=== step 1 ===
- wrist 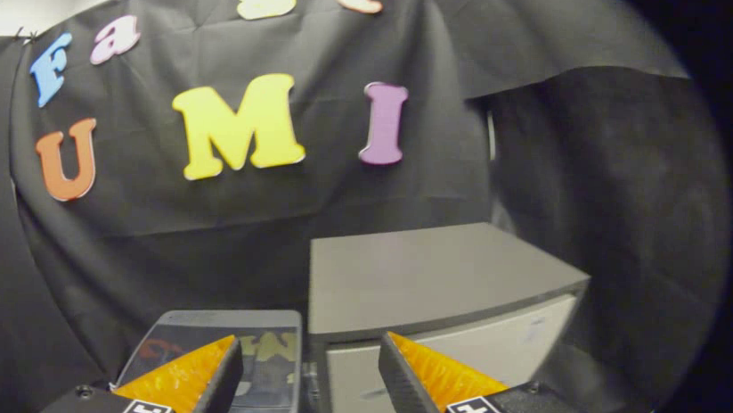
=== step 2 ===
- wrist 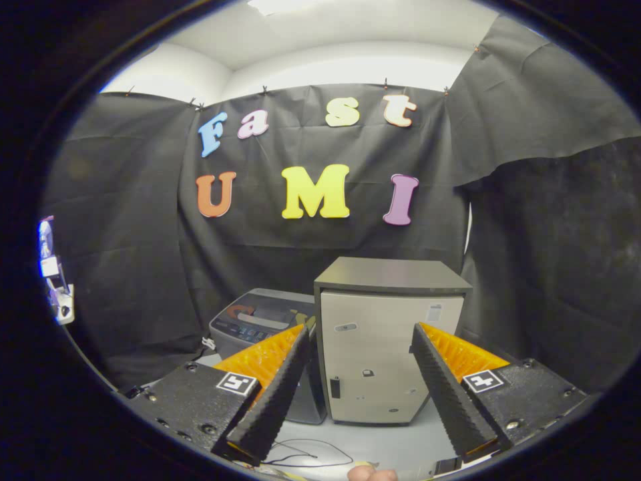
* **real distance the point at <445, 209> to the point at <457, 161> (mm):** 293
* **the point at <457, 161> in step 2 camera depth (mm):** 809
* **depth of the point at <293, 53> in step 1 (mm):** 428
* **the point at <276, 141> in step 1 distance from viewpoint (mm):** 462
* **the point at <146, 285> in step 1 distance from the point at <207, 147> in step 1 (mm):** 376
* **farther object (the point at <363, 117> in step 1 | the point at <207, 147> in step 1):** point at <363, 117> in step 1
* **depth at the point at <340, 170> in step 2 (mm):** 1039
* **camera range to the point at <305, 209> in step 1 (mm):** 514
